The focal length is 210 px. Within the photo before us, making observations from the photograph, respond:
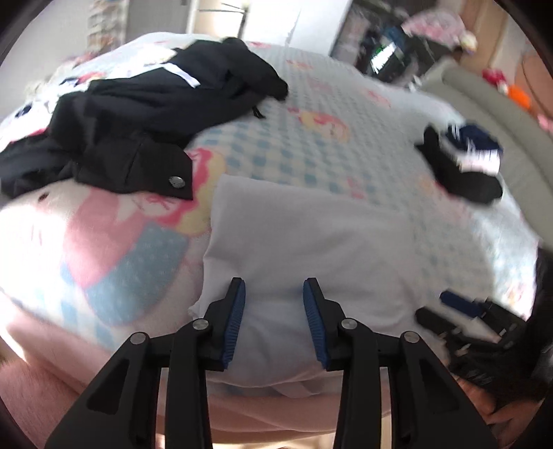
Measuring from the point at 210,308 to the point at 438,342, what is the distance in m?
0.24

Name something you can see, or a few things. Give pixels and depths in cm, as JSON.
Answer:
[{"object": "white cloth", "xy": [304, 241], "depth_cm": 13.5}, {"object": "black garment", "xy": [145, 114], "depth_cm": 20.1}]

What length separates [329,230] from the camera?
14.0cm

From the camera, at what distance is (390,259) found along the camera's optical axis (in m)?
0.14

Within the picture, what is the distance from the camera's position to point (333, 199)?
15.5cm

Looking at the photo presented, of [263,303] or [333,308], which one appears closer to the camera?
[333,308]

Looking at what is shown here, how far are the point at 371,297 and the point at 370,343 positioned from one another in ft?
0.23

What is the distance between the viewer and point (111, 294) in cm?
8.7

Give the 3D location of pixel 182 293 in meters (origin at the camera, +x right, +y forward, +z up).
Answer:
(-0.048, 0.106, -0.035)

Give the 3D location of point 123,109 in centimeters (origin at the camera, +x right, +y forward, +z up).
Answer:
(-18.7, 19.0, 15.3)

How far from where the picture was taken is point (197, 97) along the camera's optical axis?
0.26m

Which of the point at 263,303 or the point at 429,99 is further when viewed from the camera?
the point at 429,99

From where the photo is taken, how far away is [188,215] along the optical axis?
0.456 ft

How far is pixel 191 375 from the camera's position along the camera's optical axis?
5.0 cm

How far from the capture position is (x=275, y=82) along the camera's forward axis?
38.2 cm

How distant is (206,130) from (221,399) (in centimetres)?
26.7

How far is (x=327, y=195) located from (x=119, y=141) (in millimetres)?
198

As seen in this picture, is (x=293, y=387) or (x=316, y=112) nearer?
(x=293, y=387)
